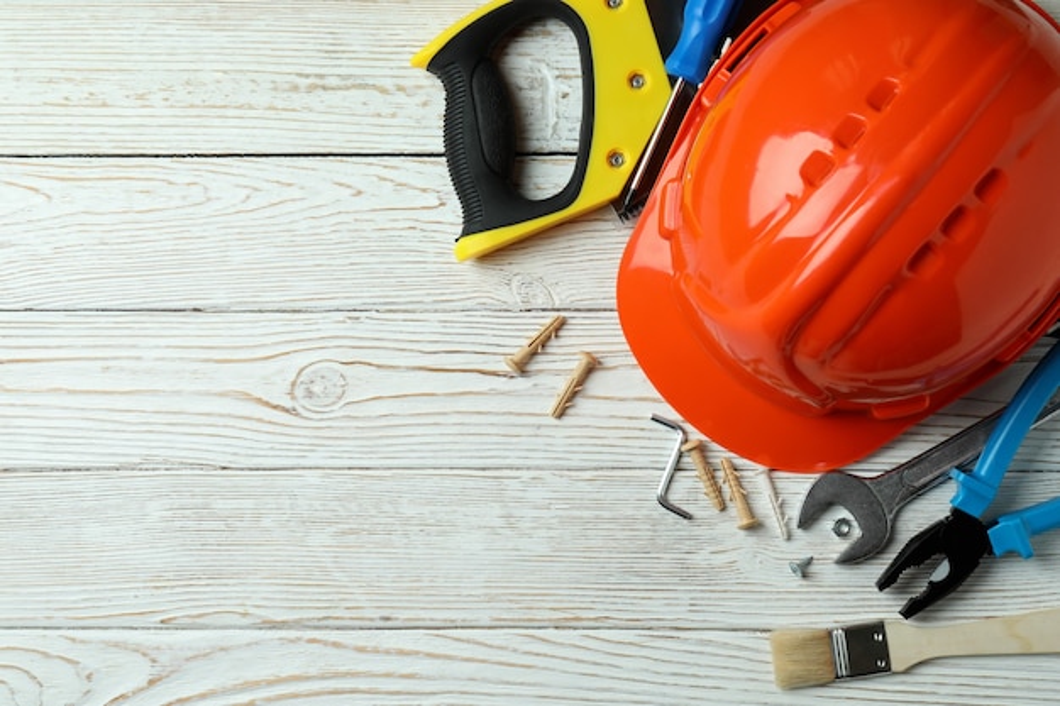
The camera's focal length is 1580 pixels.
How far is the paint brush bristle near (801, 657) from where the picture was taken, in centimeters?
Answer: 101.2 cm
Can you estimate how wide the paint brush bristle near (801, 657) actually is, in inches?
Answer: 1.5 in
